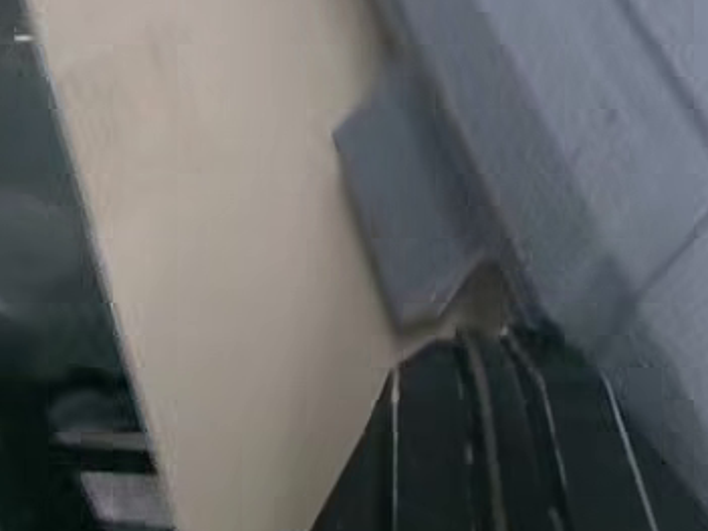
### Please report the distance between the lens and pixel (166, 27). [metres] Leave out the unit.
0.170

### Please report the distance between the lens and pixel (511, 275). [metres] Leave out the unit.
0.094

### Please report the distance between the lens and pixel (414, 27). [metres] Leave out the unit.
0.110

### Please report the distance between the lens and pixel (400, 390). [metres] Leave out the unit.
0.074

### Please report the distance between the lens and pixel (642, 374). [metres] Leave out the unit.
0.077

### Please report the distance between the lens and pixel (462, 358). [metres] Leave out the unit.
0.076

